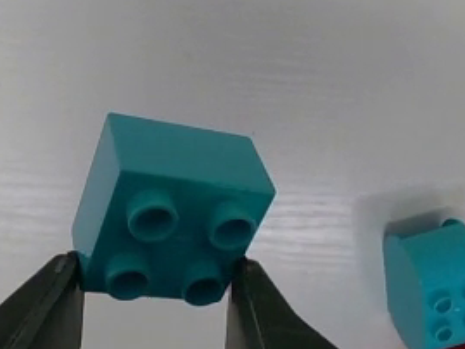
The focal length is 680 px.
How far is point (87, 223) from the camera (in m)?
0.140
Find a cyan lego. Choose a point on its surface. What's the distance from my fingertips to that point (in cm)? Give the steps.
Where the fingertips would meet: at (141, 274), depth ≈ 14.9 cm
Cyan lego: at (178, 196), depth ≈ 12.8 cm
Forward = object depth − fingertip depth = 12.8 − 14.9 = -2.1 cm
Right of the fingertips ≈ 0.8 cm
Down from the fingertips ≈ -1.7 cm
Straight-line distance = √(forward² + right² + down²) = √((-2.1)² + 0.8² + (-1.7)²) = 2.8 cm
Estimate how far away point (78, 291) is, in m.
0.143
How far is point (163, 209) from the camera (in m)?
0.125
